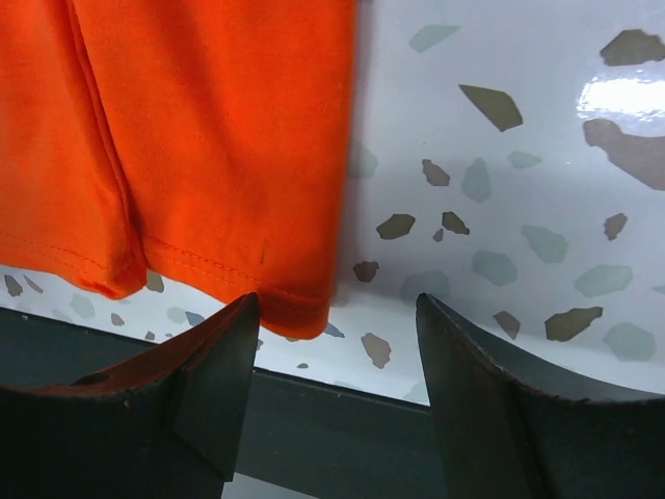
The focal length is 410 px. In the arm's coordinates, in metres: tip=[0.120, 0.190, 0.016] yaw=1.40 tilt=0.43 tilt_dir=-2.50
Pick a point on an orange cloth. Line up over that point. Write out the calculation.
Orange cloth: pixel (174, 132)
Where the gripper would land: (346, 287)
Error right in the picture: about -0.054 m
Error up in the picture: about 0.059 m
Picture right, in the arm's axes = (cos(yaw), sin(yaw)) = (cos(1.40), sin(1.40)) = (0.170, 0.985)
Picture up, in the arm's axes = (-sin(yaw), cos(yaw)) = (-0.985, 0.170)
Move = error right * picture right + error up * picture up = -0.054 * (0.170, 0.985) + 0.059 * (-0.985, 0.170) = (-0.067, -0.043) m
Target = tip + move = (0.120, 0.190) + (-0.067, -0.043) = (0.053, 0.147) m
Distance to move = sqrt((-0.067)^2 + (-0.043)^2) = 0.080 m
Lined up before moving (within 0.02 m)? 0.080 >= 0.02, so no
